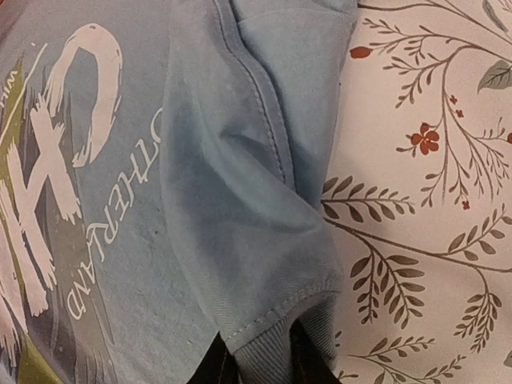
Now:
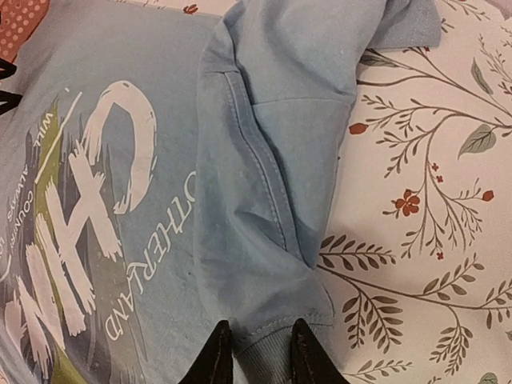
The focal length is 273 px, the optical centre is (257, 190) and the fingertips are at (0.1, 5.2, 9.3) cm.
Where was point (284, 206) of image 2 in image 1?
[281, 133]
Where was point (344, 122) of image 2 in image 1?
[345, 40]
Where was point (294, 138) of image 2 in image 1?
[287, 52]
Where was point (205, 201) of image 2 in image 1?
[173, 132]
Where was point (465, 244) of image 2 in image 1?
[492, 192]
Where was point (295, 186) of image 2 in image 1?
[291, 111]
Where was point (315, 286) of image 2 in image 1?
[330, 240]
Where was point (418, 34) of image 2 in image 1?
out of view
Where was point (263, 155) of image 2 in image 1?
[255, 69]
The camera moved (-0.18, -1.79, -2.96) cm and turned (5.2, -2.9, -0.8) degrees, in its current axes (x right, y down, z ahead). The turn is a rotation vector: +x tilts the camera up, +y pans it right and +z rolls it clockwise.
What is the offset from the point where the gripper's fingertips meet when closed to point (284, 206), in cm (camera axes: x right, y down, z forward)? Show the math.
In image 1: (281, 133)
Lens distortion: small
Without the rotation = (281, 133) rotated by (-5.2, 2.9, 0.8) degrees = (295, 159)
Disparity in y = 159 - 206 = -47 px
Pixels from centre = 159 - 190 = -31 px
Depth = (focal length * move down - pixels from centre * move ahead) / disparity = (273 * (-1.79) - (-31) * (-2.96)) / (-47) = (-488.67 - 91.76) / (-47) = -580.43 / (-47) = 12.3 cm
Right of the camera = (x - centre x) * depth / focal length = (284 - 257) * 12.3 / 273 = 1.2 cm
Down from the camera = (y - centre y) * depth / focal length = (206 - 190) * 12.3 / 273 = 0.7 cm
From the fingertips = (right, down, depth) - fingertips = (1.2, 0.7, 12.3) - (0.1, 5.2, 9.3) = (1.1, -4.5, 3.0) cm
Would the fingertips close on that exact spot? no
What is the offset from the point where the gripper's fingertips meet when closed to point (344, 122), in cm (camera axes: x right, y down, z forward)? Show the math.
In image 1: (345, 40)
Lens distortion: too large to triangulate
Estimated depth ~ 13.2 cm
Right of the camera ~ 4.4 cm
Down from the camera ~ -3.5 cm
From the fingertips = (right, down, depth) - fingertips = (4.4, -3.5, 13.2) - (0.1, 5.2, 9.3) = (4.3, -8.7, 3.9) cm
Would the fingertips close on that exact spot? no
